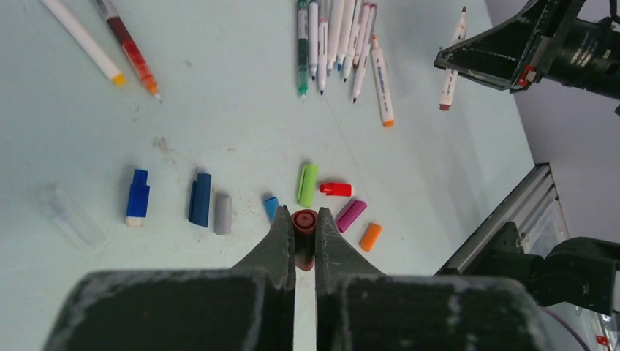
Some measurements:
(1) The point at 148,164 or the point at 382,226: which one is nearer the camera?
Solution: The point at 148,164
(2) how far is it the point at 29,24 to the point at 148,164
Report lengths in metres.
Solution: 0.11 meters
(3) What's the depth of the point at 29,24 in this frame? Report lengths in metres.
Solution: 0.20 meters
